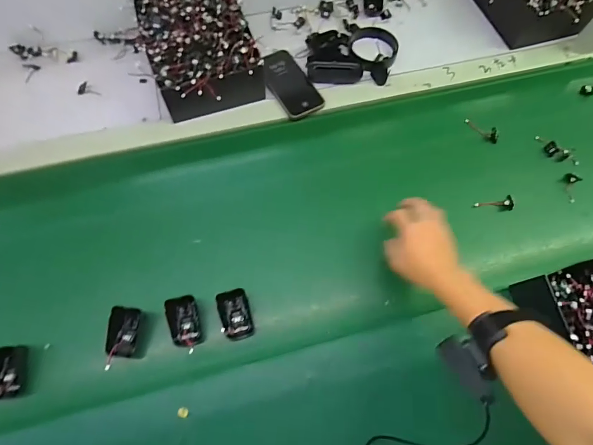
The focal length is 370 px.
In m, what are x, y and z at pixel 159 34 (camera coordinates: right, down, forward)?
(-0.238, -0.325, 0.645)

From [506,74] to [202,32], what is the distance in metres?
0.609

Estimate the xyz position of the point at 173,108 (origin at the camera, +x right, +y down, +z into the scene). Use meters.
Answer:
(-0.206, -0.192, 0.626)

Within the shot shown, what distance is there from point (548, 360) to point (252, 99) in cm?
57.5

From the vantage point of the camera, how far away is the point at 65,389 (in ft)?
1.862

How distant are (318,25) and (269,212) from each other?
1.381 ft

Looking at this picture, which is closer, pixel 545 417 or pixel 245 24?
pixel 545 417

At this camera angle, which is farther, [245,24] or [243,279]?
[243,279]

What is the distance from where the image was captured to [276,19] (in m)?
0.807

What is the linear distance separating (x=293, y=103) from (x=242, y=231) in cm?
31.9

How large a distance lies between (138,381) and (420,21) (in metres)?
0.918

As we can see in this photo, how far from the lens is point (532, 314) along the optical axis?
0.524 meters

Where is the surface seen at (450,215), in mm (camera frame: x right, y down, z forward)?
(346, -16, 839)

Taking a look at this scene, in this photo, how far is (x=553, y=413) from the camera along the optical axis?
0.307 meters

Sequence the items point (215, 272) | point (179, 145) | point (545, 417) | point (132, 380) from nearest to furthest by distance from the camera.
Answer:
point (545, 417) → point (132, 380) → point (179, 145) → point (215, 272)

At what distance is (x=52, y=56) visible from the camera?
0.733 meters

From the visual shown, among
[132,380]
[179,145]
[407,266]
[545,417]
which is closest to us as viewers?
[545,417]

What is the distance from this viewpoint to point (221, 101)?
633 millimetres

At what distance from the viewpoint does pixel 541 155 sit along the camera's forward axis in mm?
711

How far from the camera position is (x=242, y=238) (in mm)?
875

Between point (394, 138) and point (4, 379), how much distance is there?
2.734 feet

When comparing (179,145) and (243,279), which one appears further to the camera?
(243,279)

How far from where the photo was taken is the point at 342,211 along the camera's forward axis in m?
0.913
